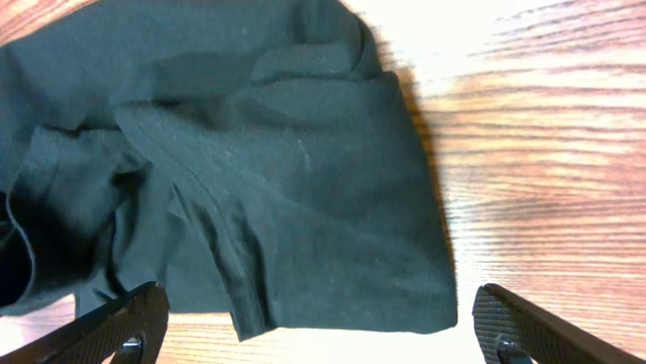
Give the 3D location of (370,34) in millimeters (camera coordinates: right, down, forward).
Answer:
(26, -74, 166)

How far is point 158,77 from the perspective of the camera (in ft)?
0.692

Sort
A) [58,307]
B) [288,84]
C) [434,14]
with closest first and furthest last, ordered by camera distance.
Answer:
[434,14]
[288,84]
[58,307]

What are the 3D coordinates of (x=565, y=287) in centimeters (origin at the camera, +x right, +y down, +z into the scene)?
(13.8, 6.0, 18.1)

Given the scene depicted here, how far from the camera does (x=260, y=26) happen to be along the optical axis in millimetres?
179

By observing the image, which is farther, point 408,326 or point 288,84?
point 408,326

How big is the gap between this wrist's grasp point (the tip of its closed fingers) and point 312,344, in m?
0.193

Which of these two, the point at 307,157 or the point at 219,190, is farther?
the point at 219,190

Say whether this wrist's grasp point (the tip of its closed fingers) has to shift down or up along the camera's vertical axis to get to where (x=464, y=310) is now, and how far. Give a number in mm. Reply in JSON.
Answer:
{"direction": "down", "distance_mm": 48}

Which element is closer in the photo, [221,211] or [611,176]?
[611,176]

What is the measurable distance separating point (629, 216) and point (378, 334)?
16.4 cm

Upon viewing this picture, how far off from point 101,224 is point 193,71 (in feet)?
0.504

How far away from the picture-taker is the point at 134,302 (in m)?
0.079

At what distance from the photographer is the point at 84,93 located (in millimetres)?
237

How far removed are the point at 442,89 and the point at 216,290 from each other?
220 mm

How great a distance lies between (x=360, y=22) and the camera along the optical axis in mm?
165

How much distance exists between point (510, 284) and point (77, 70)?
319 mm

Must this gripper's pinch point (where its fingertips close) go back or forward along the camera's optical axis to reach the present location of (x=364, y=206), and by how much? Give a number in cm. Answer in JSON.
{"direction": "forward", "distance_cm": 9.8}

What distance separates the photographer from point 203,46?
19.6cm

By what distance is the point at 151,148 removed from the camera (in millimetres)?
222

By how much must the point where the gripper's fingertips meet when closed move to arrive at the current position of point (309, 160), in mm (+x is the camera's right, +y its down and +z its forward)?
(-6, -46, 93)

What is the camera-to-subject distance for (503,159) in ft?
0.552

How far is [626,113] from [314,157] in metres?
0.147

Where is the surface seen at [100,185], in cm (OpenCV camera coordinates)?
(-16.6, 0.4, 24.6)

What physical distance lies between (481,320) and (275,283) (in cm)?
17.1

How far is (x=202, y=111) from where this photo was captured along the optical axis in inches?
8.04

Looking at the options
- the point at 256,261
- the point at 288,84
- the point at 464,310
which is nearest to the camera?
the point at 288,84
